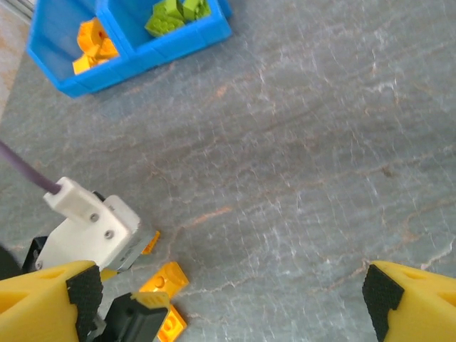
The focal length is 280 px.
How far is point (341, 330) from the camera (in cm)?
25.9
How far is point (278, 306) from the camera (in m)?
0.29
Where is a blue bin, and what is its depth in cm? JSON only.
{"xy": [53, 48], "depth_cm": 45.9}
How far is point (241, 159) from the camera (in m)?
0.35
